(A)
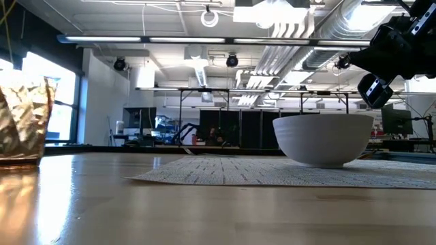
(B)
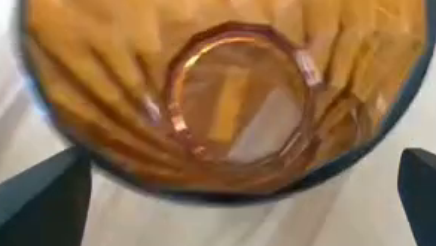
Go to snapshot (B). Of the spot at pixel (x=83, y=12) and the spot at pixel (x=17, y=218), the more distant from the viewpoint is the spot at pixel (x=83, y=12).
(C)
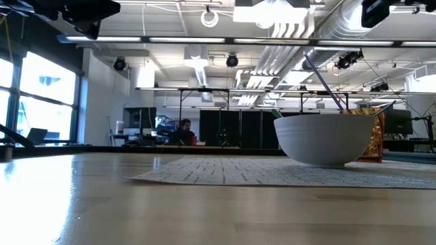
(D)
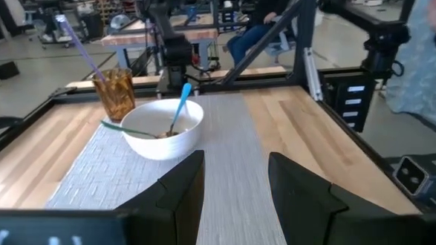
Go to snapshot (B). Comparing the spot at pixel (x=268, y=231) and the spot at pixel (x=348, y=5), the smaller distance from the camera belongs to the spot at pixel (x=348, y=5).
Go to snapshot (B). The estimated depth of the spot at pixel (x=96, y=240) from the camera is 9 inches.
